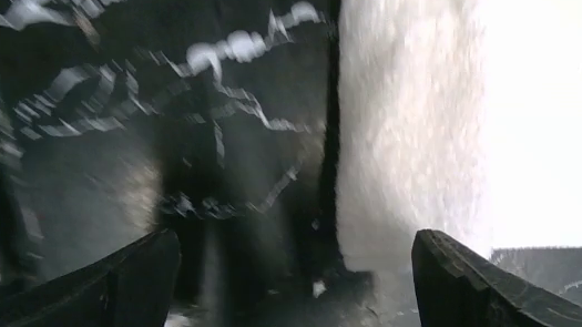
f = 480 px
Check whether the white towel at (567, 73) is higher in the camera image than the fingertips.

yes

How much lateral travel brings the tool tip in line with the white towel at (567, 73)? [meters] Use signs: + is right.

0.11

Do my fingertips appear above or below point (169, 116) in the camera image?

below

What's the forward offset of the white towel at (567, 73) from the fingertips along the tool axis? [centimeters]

7

